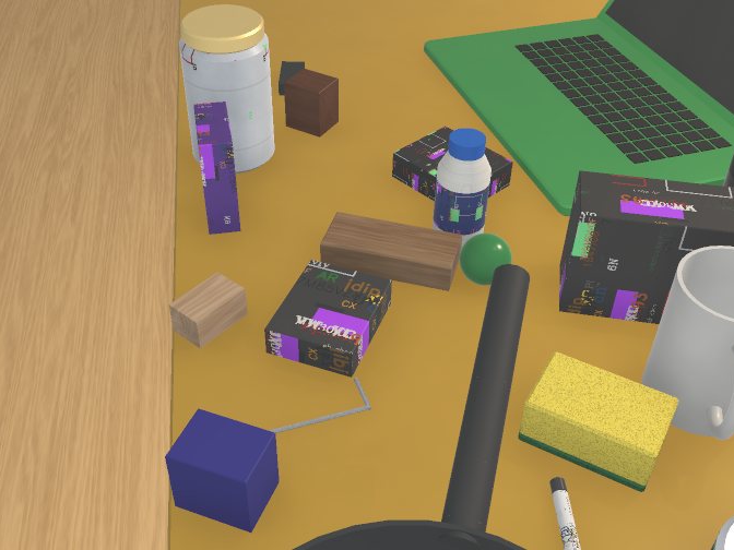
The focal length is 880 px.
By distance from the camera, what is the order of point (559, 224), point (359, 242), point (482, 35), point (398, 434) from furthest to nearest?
1. point (482, 35)
2. point (559, 224)
3. point (359, 242)
4. point (398, 434)

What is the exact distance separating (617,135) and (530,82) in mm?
133

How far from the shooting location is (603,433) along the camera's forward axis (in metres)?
0.560

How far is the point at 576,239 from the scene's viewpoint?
25.78 inches

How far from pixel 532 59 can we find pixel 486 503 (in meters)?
0.696

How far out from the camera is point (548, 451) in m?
0.593

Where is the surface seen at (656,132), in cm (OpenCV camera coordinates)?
(29.4, -14.4, 89.2)

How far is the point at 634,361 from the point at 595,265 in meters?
0.078

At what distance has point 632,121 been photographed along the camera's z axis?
907 millimetres

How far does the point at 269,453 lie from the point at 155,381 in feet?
3.642

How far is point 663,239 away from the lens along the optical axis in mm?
642

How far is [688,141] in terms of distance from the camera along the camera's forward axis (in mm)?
882

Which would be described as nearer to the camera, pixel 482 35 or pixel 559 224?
pixel 559 224

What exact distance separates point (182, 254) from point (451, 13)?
56.6 centimetres

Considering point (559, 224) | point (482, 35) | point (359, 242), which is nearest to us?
point (359, 242)

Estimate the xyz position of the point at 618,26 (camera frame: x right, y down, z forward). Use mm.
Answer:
(306, -302, 1069)

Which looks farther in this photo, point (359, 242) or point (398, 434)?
point (359, 242)

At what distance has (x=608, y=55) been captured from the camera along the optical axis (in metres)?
1.023

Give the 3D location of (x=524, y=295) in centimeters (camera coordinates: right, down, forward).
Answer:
(9.2, 1.2, 51.1)

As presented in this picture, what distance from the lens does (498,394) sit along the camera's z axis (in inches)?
18.27

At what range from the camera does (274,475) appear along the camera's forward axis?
1.833ft

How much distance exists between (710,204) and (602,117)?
0.283 metres
